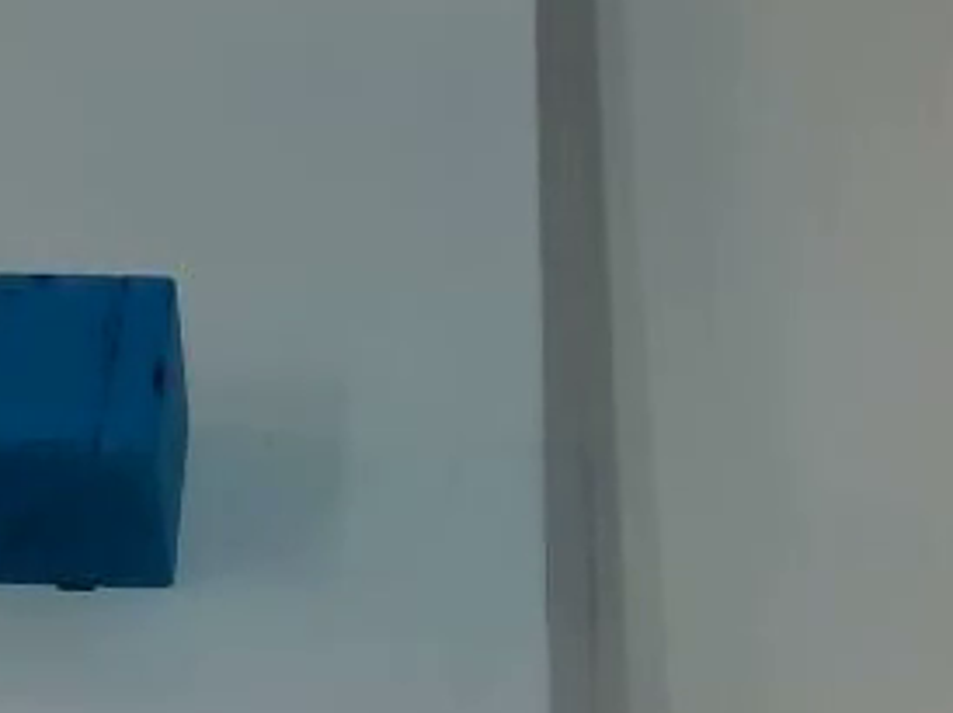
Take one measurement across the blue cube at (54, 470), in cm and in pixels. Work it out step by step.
Actual size ≈ 6.8 cm
Edges: (52, 585), (59, 276)
Size in the image = √((59 − 52)² + (585 − 276)²) = 309 px
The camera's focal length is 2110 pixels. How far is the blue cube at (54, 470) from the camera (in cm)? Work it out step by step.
Depth = focal length × actual size ÷ size in the image = 2110 × 6.8 ÷ 309 = 46.4 cm
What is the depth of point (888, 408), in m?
0.499
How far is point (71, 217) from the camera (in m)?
0.545
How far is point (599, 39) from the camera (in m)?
0.588
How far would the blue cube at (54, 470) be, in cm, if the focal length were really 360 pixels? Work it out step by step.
Depth = focal length × actual size ÷ size in the image = 360 × 6.8 ÷ 309 = 7.9 cm
